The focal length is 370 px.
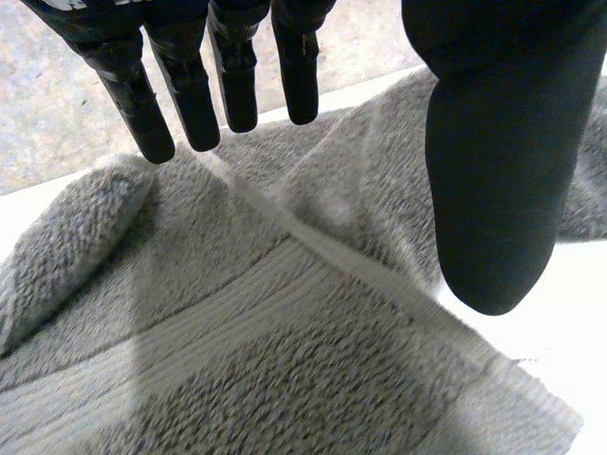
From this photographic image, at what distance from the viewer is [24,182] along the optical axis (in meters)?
0.596

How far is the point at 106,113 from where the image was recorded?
1.999 ft

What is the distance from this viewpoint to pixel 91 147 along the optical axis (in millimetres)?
618

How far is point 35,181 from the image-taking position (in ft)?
1.974

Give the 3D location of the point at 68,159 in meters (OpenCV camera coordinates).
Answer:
(-0.390, -0.118, 0.611)

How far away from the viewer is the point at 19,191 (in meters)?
0.585

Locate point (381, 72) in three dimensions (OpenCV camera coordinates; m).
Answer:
(0.161, -0.330, 0.772)

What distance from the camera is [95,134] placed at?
0.613 m

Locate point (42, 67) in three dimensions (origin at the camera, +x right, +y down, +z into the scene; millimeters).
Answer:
(-396, -246, 557)

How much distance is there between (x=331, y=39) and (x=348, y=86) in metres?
0.094

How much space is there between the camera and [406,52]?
780mm

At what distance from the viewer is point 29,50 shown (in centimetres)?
54.6

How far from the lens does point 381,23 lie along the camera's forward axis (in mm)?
737

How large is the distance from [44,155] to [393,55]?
2.215 feet

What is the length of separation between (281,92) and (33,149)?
0.427 meters

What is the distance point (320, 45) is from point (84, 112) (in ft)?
1.413
